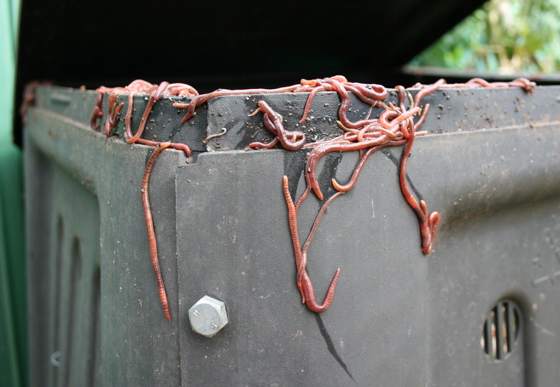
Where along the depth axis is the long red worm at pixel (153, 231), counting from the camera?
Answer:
approximately 36.8 cm
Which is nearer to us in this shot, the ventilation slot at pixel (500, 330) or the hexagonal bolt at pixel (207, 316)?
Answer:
the hexagonal bolt
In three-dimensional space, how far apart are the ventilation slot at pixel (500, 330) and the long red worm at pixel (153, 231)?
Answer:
approximately 21.5 cm
